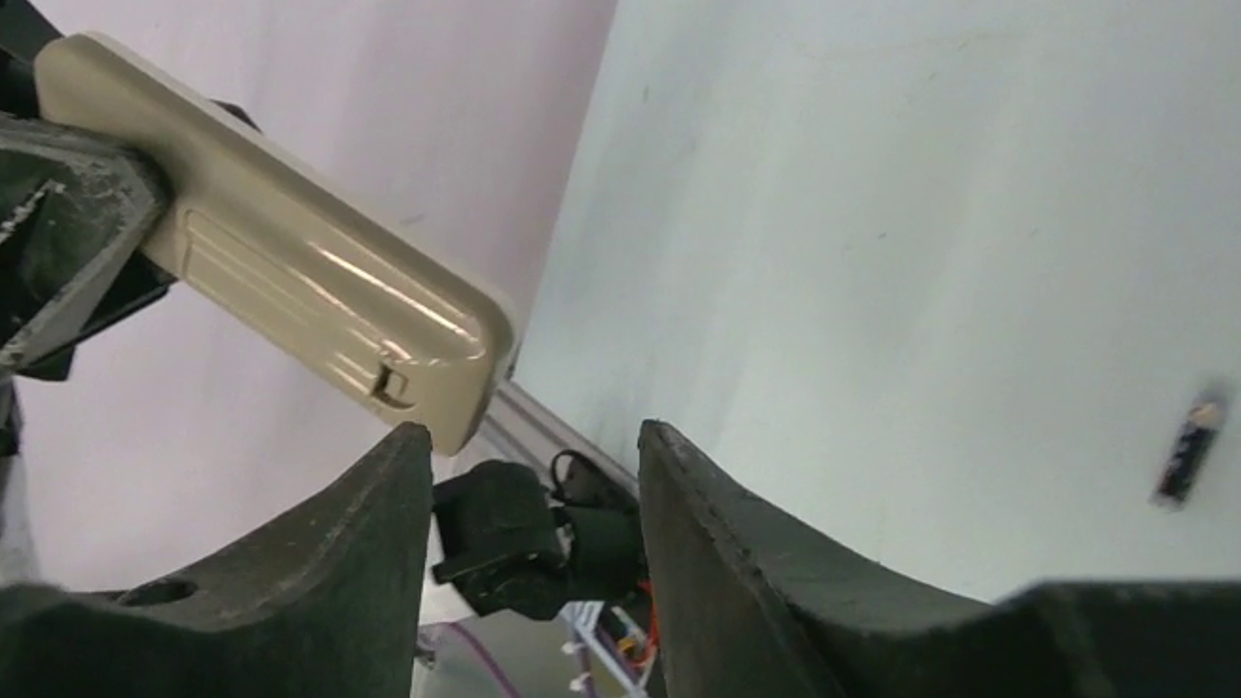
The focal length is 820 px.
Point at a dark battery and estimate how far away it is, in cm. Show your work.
Location: (1203, 420)
Edges: (1164, 506), (1216, 394)
Size in pixels = sqrt((1216 - 1164)^2 + (506 - 394)^2) = 123 px
Real size ≈ 4.5 cm
Depth = focal length * real size / size in pixels = 820 * 4.5 / 123 = 30.0 cm
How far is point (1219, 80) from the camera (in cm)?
31.1
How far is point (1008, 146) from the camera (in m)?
0.382
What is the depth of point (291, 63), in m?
0.673
